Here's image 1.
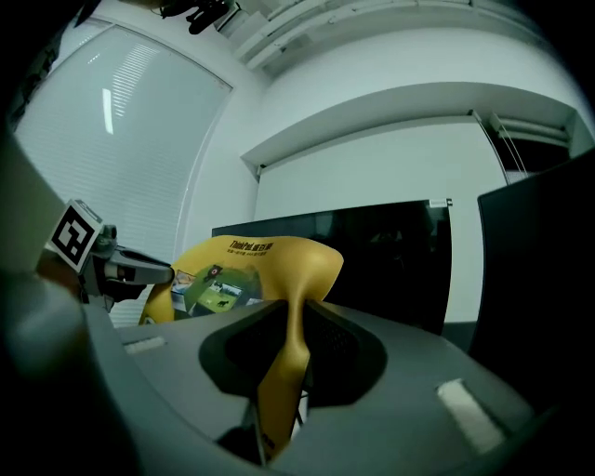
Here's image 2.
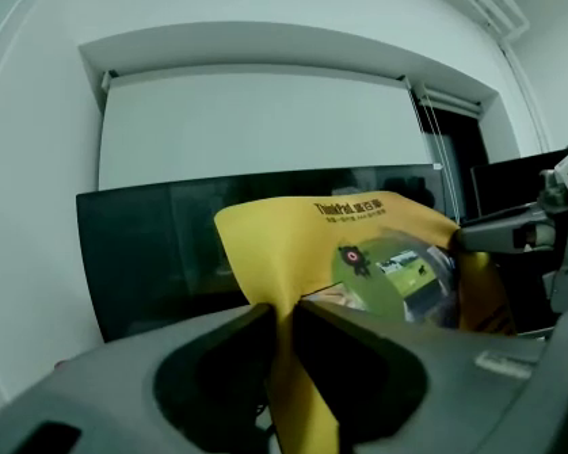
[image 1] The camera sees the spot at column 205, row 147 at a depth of 654 millimeters.
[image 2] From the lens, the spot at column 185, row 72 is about 535 millimeters away.
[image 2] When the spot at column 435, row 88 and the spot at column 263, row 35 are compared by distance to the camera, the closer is the spot at column 263, row 35.
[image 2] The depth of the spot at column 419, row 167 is 317 millimeters.
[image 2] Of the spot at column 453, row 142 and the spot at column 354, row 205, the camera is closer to the spot at column 354, row 205.
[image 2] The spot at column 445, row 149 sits 1185 millimeters from the camera.
